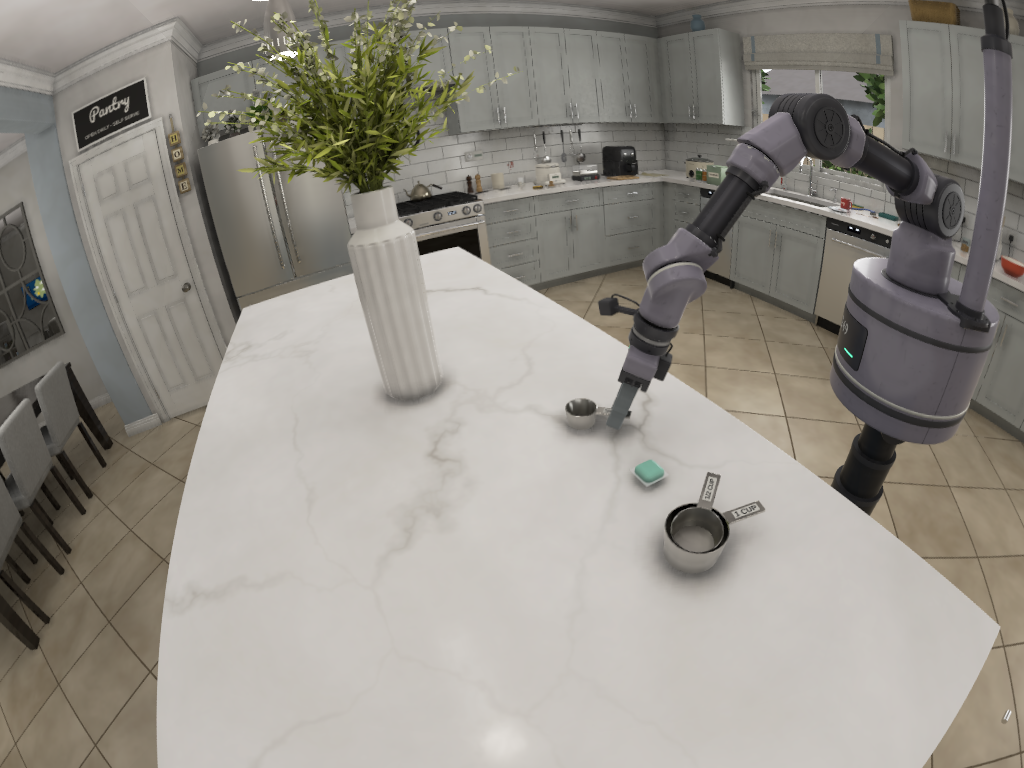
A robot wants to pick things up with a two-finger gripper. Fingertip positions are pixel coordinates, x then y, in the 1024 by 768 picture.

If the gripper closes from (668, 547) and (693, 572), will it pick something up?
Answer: No

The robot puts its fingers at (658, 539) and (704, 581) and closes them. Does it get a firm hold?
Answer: Yes

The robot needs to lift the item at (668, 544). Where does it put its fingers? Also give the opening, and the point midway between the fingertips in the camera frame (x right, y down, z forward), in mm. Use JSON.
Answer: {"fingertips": [[655, 554], [720, 570]], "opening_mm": 86, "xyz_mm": [215, 219, 490]}

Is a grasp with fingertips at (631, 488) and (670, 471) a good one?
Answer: Yes

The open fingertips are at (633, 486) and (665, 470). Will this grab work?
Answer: Yes

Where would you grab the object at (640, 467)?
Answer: [[629, 472], [663, 485]]

